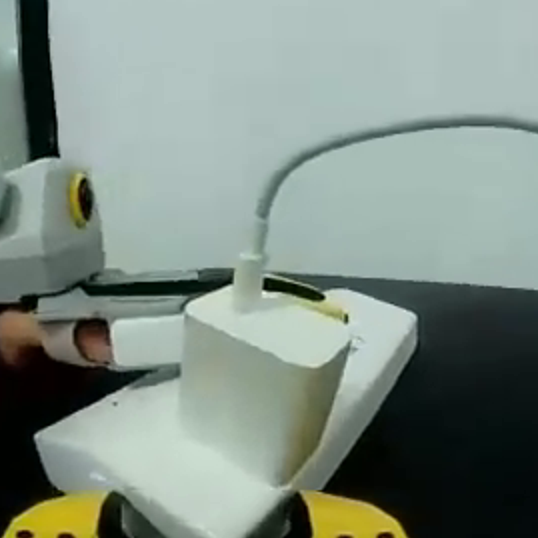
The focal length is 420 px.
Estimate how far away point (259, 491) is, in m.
0.119
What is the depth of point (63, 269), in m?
0.187
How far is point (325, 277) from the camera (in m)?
0.486
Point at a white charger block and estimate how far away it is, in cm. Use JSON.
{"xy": [265, 363], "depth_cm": 11.0}
